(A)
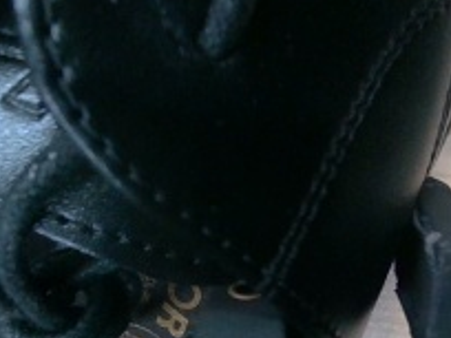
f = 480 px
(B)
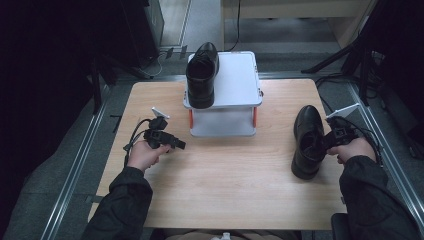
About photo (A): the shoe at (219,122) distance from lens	0.069m
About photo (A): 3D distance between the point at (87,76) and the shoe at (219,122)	0.018m
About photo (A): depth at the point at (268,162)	0.074m
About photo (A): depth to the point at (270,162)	0.074m
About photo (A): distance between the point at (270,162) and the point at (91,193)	0.025m
